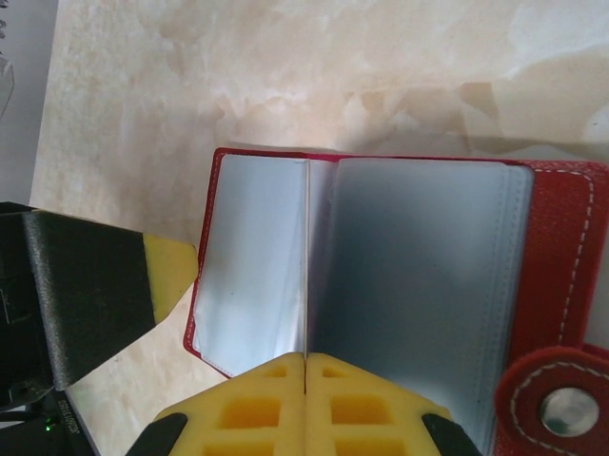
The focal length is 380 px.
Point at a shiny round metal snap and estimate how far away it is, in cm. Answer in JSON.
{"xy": [569, 412], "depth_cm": 8.4}
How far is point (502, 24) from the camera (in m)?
0.106
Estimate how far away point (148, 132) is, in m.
0.252
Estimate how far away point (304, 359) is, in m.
0.086
